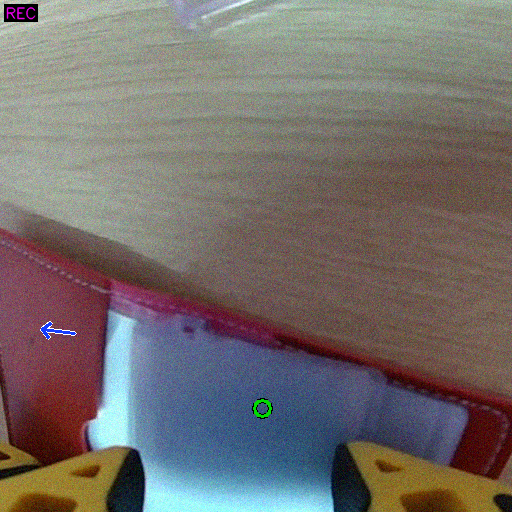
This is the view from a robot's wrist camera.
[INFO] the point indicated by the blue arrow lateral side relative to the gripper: left
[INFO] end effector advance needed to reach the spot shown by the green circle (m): 0.013
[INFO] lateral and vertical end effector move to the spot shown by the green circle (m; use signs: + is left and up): -0.004, 0.004
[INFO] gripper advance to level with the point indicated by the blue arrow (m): 0.048
